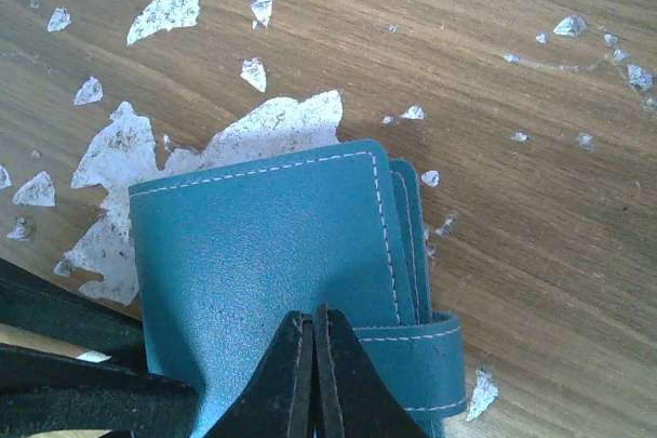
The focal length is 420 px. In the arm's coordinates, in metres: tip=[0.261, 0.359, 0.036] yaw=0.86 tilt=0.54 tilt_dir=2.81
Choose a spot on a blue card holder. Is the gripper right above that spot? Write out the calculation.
Blue card holder: pixel (268, 243)
Where the gripper would land: (333, 309)
Gap right in the image ≈ -0.012 m
Gap up in the image ≈ 0.020 m
Image right, in the arm's axes = (cos(yaw), sin(yaw)) = (cos(0.86), sin(0.86)) = (0.652, 0.758)
Image up, in the arm's axes = (-sin(yaw), cos(yaw)) = (-0.758, 0.652)
Move = gap right × image right + gap up × image up = -0.012 × (0.652, 0.758) + 0.020 × (-0.758, 0.652) = (-0.023, 0.004) m
Goal = tip + move = (0.261, 0.359) + (-0.023, 0.004) = (0.238, 0.363) m
Length of the move = √((-0.023)² + 0.004²) = 0.023 m
Lined up (within 0.02 m)? 0.023 ≥ 0.02, so no
